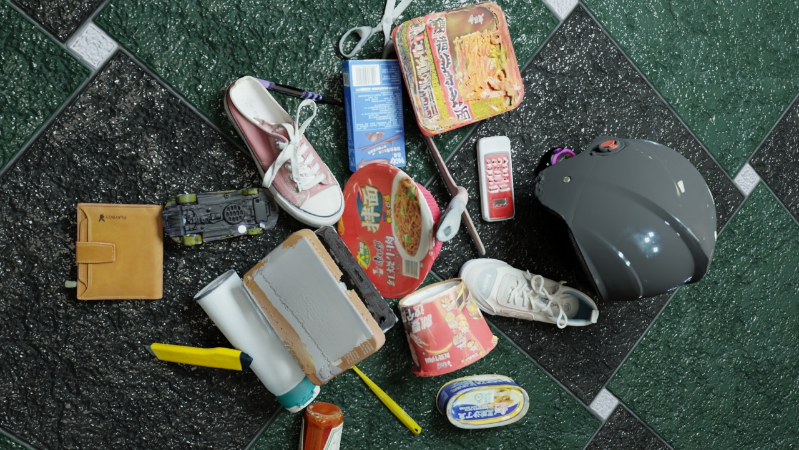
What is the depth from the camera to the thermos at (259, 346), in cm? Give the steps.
Opposite edges: (211, 281), (310, 403)
Actual size across the line of sight ≈ 22.5 cm
Size in pixels = √((310 − 211)² + (403 − 281)²) = 157 px
Focal length ≈ 570 px
Distance from the camera = focal length × actual size / size in pixels = 570 × 22.5 / 157 = 81.7 cm
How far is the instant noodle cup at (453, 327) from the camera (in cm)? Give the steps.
Opposite edges: (412, 370), (498, 338)
Actual size across the line of sight ≈ 13.9 cm
Size in pixels = √((498 − 412)² + (370 − 338)²) = 92 px
Distance from the camera = focal length × actual size / size in pixels = 570 × 13.9 / 92 = 86.1 cm
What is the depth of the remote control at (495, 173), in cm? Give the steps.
Opposite edges: (493, 136), (499, 221)
Actual size across the line of sight ≈ 13.7 cm
Size in pixels = √((499 − 493)² + (221 − 136)²) = 85 px
Distance from the camera = focal length × actual size / size in pixels = 570 × 13.7 / 85 = 91.9 cm
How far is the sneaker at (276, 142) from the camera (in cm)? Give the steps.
Opposite edges: (250, 76), (326, 226)
Actual size across the line of sight ≈ 23.1 cm
Size in pixels = √((326 − 250)² + (226 − 76)²) = 168 px
Distance from the camera = focal length × actual size / size in pixels = 570 × 23.1 / 168 = 78.4 cm
